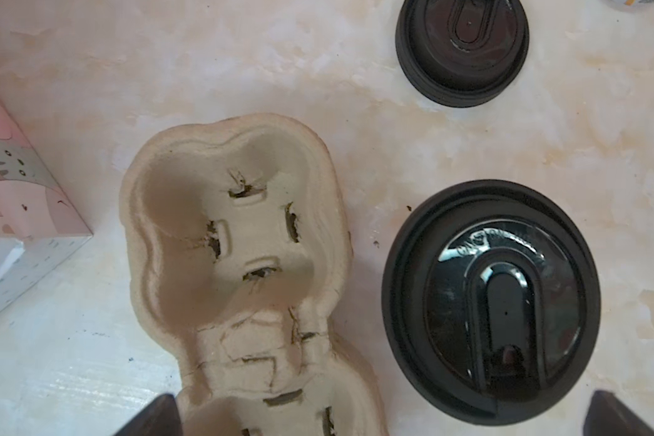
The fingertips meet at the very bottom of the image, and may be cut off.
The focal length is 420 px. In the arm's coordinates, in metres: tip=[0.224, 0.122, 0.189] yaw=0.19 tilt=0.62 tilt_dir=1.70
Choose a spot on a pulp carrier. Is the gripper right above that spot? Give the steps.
Pulp carrier: at (242, 273)
Spot straight below the gripper: (366, 304)
Offset right in the image ≈ -0.071 m
Offset up in the image ≈ 0.021 m
Image right, in the arm's axes = (cos(yaw), sin(yaw)) = (cos(0.19), sin(0.19)) = (0.982, 0.189)
Image up, in the arm's axes = (-sin(yaw), cos(yaw)) = (-0.189, 0.982)
Move = offset right * image right + offset up * image up = -0.071 * (0.982, 0.189) + 0.021 * (-0.189, 0.982) = (-0.074, 0.007) m
Target = tip + move = (0.224, 0.122) + (-0.074, 0.007) = (0.150, 0.129) m
Distance to move = sqrt((-0.074)^2 + 0.007^2) = 0.074 m
Lined up (within 0.02 m)? 0.074 >= 0.02, so no
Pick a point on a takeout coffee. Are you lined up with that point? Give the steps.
Takeout coffee: at (489, 301)
Spot straight below the gripper: (366, 304)
Offset right in the image ≈ 0.043 m
Offset up in the image ≈ 0.016 m
Image right, in the arm's axes = (cos(yaw), sin(yaw)) = (cos(0.19), sin(0.19)) = (0.982, 0.189)
Image up, in the arm's axes = (-sin(yaw), cos(yaw)) = (-0.189, 0.982)
Move = offset right * image right + offset up * image up = 0.043 * (0.982, 0.189) + 0.016 * (-0.189, 0.982) = (0.039, 0.024) m
Target = tip + move = (0.224, 0.122) + (0.039, 0.024) = (0.263, 0.146) m
Distance to move = sqrt(0.039^2 + 0.024^2) = 0.046 m
Lined up (within 0.02 m)? 0.046 >= 0.02, so no
